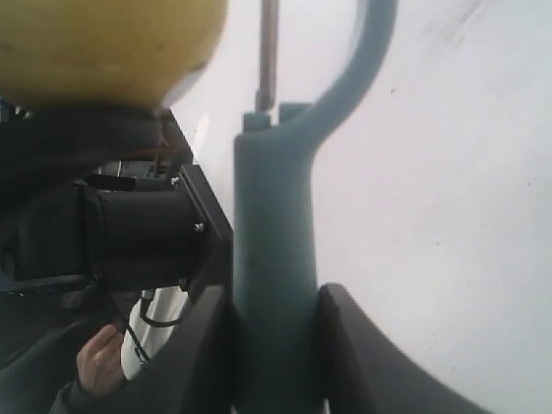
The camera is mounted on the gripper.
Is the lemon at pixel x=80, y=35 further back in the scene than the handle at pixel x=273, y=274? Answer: No.
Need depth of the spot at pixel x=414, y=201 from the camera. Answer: 9.7 inches.
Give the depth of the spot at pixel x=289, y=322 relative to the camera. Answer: 4.0 inches.
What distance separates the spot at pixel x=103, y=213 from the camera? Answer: 16.3 inches.
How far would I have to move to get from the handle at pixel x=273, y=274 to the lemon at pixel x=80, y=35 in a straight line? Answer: 2.3 inches.
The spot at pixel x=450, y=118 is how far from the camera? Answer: 9.0 inches.
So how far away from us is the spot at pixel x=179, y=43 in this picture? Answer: 3.3 inches.
